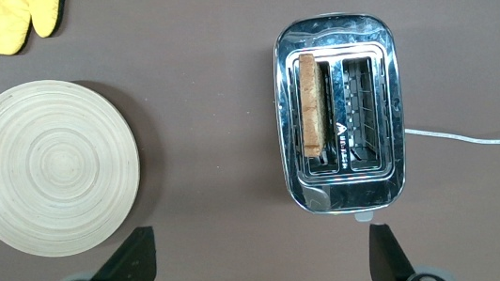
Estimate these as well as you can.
What would a ruler say the chrome-topped beige toaster at (x=338, y=118) is, lengthwise?
Approx. 25 cm
Give me the width of the chrome-topped beige toaster at (x=338, y=118), please.
Approx. 16 cm
Find the distance between the chrome-topped beige toaster at (x=338, y=118) and the toast at (x=310, y=104).
Approx. 6 cm
Which of the round pale wooden plate at (x=54, y=164) and the toast at (x=310, y=104) is the camera farther from?
The round pale wooden plate
At what distance from the camera does the chrome-topped beige toaster at (x=338, y=118) appear?
Approx. 45 cm
